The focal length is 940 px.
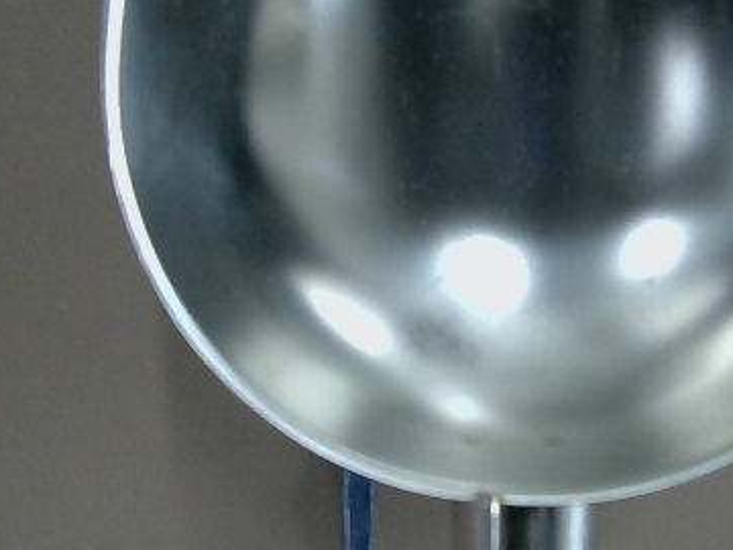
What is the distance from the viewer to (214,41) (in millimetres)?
133

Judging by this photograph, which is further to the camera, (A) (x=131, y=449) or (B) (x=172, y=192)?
(A) (x=131, y=449)

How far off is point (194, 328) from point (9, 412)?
0.299 ft

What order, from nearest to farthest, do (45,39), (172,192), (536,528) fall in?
1. (536,528)
2. (172,192)
3. (45,39)

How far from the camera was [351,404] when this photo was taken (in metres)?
0.121

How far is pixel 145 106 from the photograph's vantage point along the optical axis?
127 millimetres

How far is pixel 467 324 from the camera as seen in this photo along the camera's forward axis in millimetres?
131

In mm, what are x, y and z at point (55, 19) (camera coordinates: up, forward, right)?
(46, 179, -56)

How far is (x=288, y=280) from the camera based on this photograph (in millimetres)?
129

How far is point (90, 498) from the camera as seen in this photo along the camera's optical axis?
0.634 ft

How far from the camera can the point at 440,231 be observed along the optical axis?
0.441 ft

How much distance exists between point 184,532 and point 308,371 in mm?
87

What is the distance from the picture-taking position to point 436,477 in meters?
0.108

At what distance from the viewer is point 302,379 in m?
0.121

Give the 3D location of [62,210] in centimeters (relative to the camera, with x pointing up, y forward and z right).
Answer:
(1.2, 18.4, -5.7)

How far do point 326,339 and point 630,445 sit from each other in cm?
4.2

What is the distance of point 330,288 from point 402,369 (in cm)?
1.5

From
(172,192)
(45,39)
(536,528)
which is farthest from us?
(45,39)

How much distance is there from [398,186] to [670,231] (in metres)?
0.039

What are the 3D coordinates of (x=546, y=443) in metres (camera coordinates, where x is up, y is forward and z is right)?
(-0.022, 0.119, 0.023)

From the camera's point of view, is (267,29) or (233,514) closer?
(267,29)

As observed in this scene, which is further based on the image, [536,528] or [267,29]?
[267,29]
